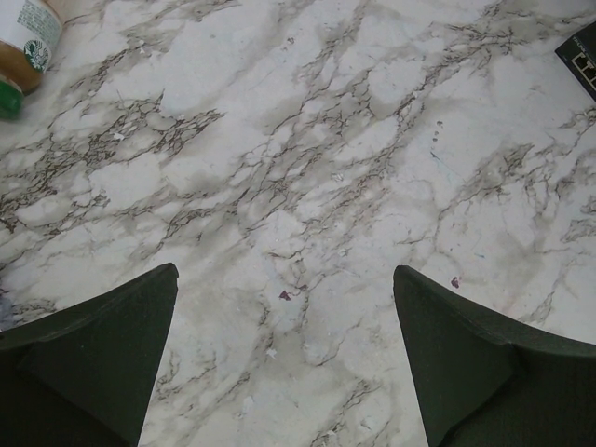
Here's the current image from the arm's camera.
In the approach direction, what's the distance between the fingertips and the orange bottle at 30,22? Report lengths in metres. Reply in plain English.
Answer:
0.217 meters forward.
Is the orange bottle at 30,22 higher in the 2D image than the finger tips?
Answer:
Yes.
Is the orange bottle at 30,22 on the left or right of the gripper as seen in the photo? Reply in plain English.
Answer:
My answer: left.
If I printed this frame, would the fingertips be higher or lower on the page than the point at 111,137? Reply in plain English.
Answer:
The fingertips are lower in the frame.
